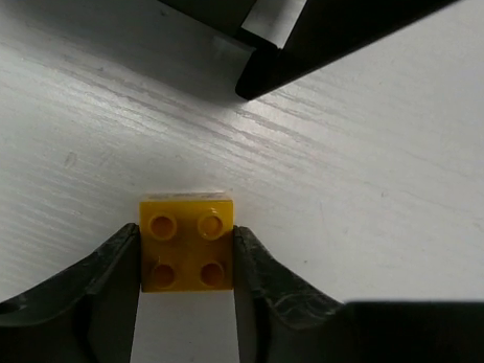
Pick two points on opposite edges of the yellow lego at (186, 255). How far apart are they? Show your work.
Physical span ≈ 3.3 cm
Endpoints: (186, 195), (186, 290)
Span in the image = 290 − 195 = 95 px
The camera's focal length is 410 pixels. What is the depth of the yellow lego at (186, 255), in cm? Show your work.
Distance from the camera = focal length × physical span ÷ span in the image = 410 × 3.3 ÷ 95 = 14.2 cm
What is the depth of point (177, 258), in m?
0.14
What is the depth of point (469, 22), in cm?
15.7
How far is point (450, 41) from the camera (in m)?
0.16
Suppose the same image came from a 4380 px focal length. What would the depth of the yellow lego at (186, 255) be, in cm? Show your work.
Distance from the camera = focal length × physical span ÷ span in the image = 4380 × 3.3 ÷ 95 = 152.1 cm
